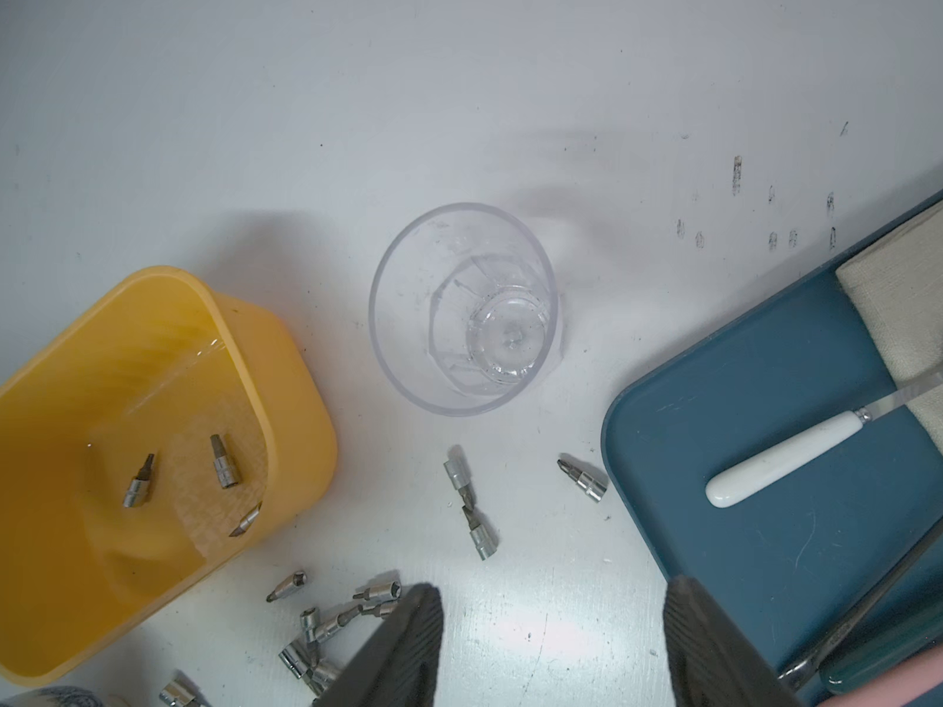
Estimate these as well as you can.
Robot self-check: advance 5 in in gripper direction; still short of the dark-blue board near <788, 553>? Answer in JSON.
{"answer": false}
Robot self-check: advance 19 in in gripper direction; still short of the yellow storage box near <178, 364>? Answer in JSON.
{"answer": false}
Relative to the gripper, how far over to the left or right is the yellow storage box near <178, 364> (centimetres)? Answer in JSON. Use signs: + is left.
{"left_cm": 25.6}
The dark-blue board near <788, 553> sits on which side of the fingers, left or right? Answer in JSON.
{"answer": "right"}
